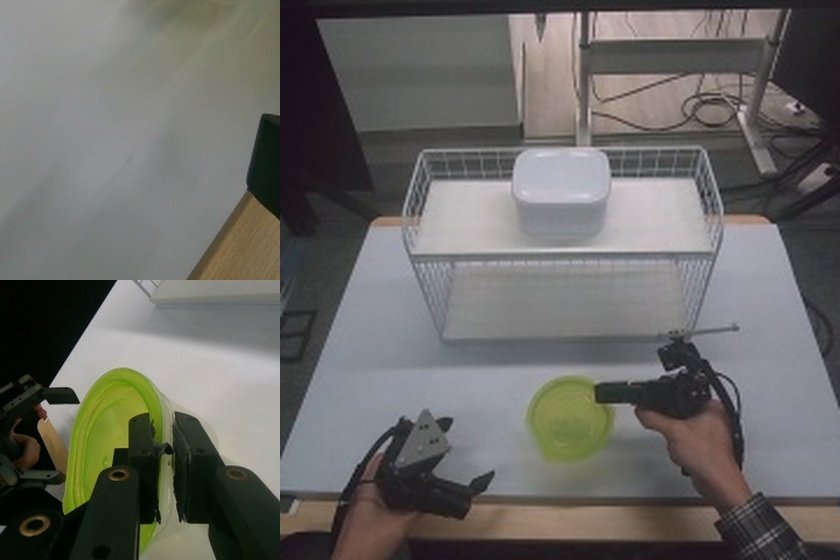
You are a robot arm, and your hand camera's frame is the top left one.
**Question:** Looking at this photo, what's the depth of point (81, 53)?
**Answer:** around 170 mm

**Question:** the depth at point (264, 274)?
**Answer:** around 148 mm

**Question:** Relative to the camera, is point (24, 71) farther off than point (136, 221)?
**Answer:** yes

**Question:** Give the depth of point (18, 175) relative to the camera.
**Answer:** around 132 mm

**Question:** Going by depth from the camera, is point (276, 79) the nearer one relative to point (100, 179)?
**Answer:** no

